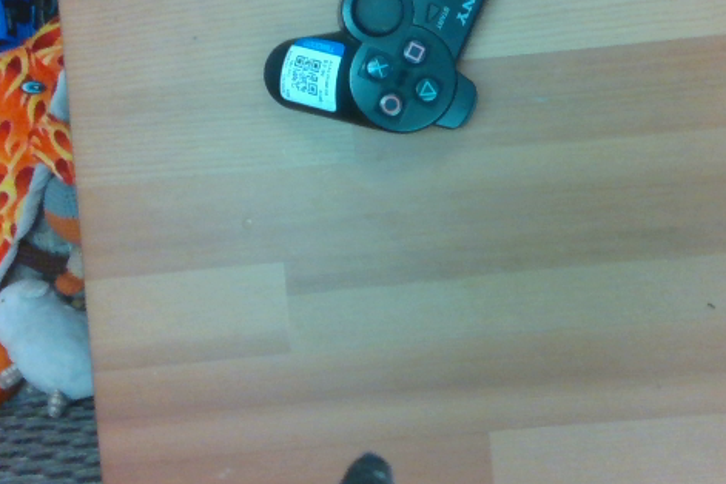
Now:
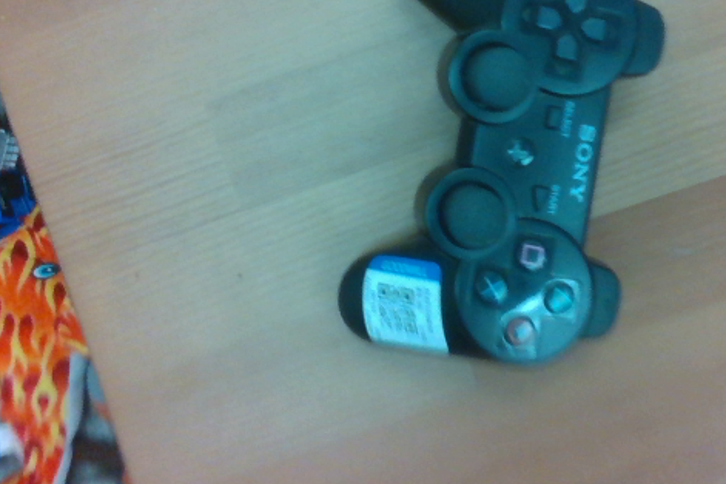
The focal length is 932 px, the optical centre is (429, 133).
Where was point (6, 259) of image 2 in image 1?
[1, 68]
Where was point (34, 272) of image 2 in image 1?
[23, 85]
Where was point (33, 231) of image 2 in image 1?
[30, 52]
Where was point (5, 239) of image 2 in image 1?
[4, 53]
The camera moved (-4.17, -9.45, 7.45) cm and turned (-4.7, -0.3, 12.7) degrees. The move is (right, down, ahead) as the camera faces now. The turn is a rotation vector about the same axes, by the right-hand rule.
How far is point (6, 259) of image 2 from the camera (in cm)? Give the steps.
Match in image 1: (1, 68)
Lens distortion: small
With the camera's turn undone = (1, 68) rotated by (4.7, 0.3, -12.7) degrees = (-7, 87)
Disparity in y = 87 - 259 = -172 px
Pixels from centre = 87 - 133 = -46 px
Depth = (focal length * move down - pixels from centre * move ahead) / disparity = (932 * (-9.45) - (-46) * 7.45) / (-172) = (-8807.4 - (-342.7)) / (-172) = -8464.7 / (-172) = 49.2 cm
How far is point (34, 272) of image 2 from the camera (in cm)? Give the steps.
Match in image 1: (23, 85)
Lens distortion: small
With the camera's turn undone = (23, 85) rotated by (4.7, 0.3, -12.7) degrees = (18, 99)
Disparity in y = 99 - 272 = -173 px
Pixels from centre = 99 - 133 = -34 px
Depth = (focal length * move down - pixels from centre * move ahead) / disparity = (932 * (-9.45) - (-34) * 7.45) / (-173) = (-8807.4 - (-253.3)) / (-173) = -8554.1 / (-173) = 49.4 cm
